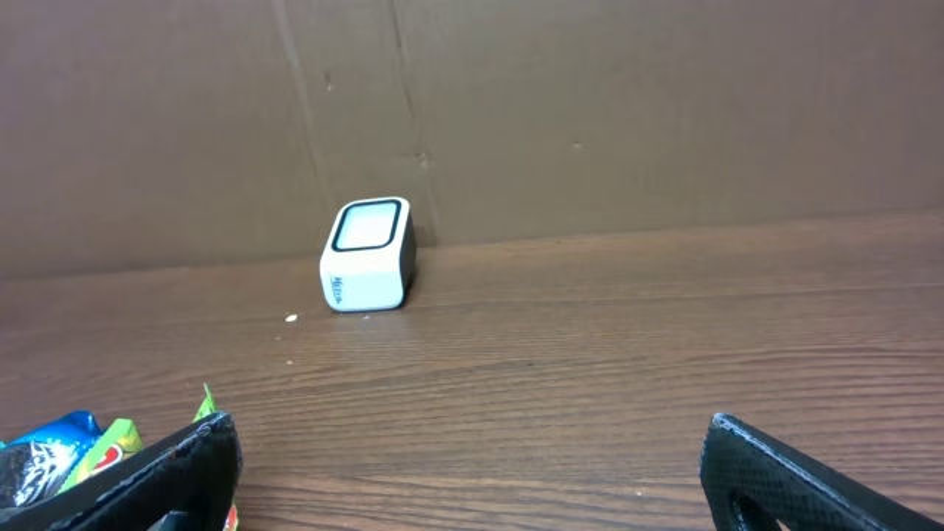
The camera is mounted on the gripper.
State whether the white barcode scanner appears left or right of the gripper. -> Relative to my fingers, the white barcode scanner is on my left.
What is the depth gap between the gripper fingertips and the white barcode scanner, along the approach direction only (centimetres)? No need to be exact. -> The white barcode scanner lies ahead of the gripper tips, along the gripper axis, by 39 cm.
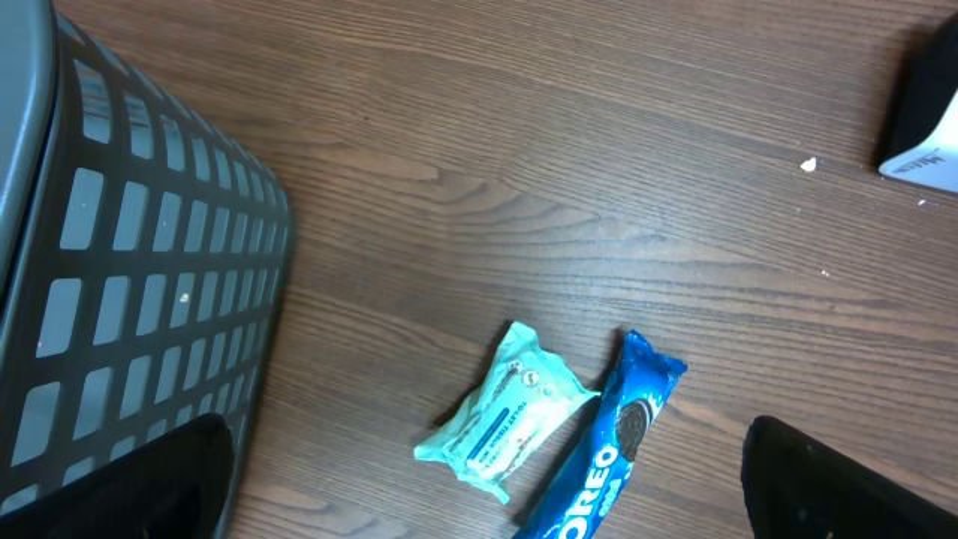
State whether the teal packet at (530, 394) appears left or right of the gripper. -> Relative to my fingers, the teal packet at (530, 394) is on my right.
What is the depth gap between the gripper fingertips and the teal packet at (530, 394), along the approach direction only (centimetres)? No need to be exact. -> The teal packet at (530, 394) lies ahead of the gripper tips, along the gripper axis, by 21 cm.
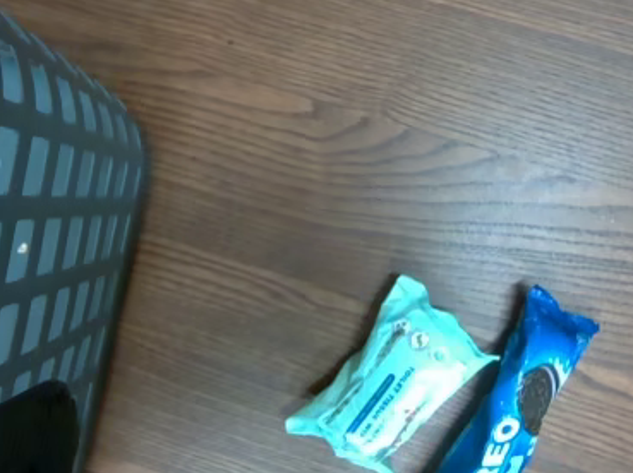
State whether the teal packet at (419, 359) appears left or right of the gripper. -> Relative to my fingers, the teal packet at (419, 359) is on my right.
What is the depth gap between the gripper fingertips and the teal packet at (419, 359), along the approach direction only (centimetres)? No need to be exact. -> The teal packet at (419, 359) lies ahead of the gripper tips, along the gripper axis, by 21 cm.
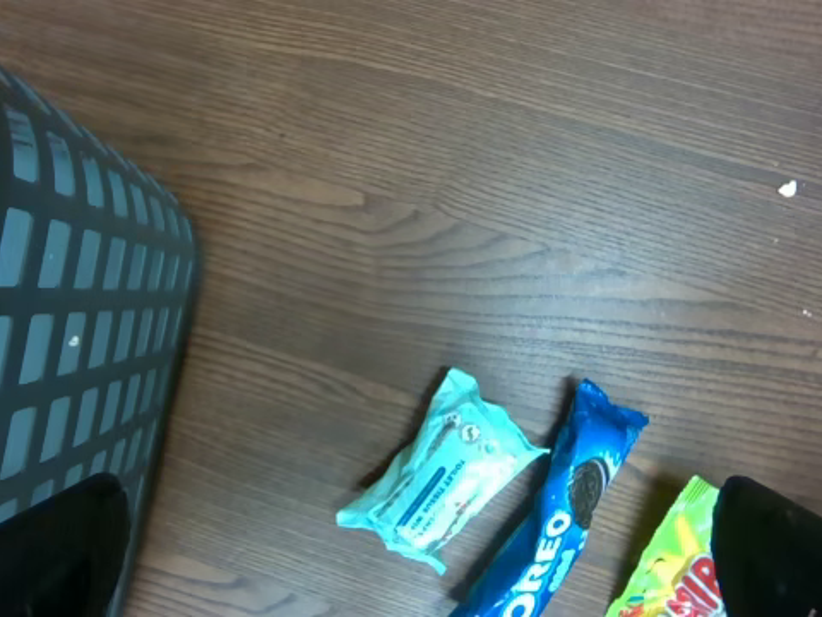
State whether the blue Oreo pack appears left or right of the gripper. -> Relative to my fingers, the blue Oreo pack is on my right.
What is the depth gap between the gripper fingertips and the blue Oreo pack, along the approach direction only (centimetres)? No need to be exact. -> The blue Oreo pack lies ahead of the gripper tips, along the gripper axis, by 16 cm.
